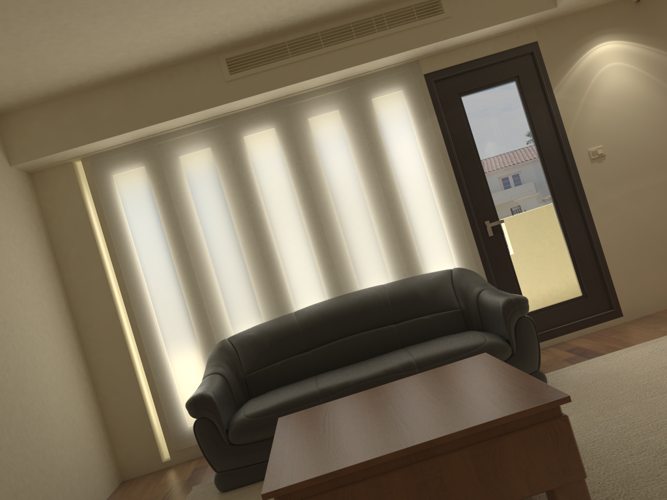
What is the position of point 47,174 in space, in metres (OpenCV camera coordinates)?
(-2.31, -0.61, 4.68)

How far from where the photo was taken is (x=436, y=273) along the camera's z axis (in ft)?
14.8

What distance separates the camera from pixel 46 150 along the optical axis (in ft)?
14.4

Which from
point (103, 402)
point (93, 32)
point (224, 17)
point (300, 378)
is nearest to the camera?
point (93, 32)

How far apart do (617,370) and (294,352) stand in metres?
2.18

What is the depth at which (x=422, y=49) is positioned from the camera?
4575 millimetres

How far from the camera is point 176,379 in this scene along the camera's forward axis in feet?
15.3

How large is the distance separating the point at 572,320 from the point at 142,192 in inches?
146

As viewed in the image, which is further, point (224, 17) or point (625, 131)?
point (625, 131)

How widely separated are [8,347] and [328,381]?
202 cm

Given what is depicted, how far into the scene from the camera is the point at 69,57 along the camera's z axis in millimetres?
3815

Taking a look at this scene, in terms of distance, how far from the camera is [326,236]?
473 centimetres

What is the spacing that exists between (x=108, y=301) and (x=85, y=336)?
1.08 ft

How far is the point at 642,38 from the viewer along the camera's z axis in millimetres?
4887

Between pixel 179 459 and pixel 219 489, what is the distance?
1156mm

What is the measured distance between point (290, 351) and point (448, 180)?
1904 mm

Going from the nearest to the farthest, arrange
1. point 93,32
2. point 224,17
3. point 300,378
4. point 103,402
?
1. point 93,32
2. point 224,17
3. point 300,378
4. point 103,402

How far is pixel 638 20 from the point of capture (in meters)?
4.89

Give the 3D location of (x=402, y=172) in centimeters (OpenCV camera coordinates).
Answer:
(57, -64, 477)

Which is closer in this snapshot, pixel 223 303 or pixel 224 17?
pixel 224 17

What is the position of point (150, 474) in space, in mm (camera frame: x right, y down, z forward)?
(-1464, 1792, 4612)

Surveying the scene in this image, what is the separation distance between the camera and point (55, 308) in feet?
14.5

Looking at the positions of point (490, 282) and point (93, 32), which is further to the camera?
point (490, 282)
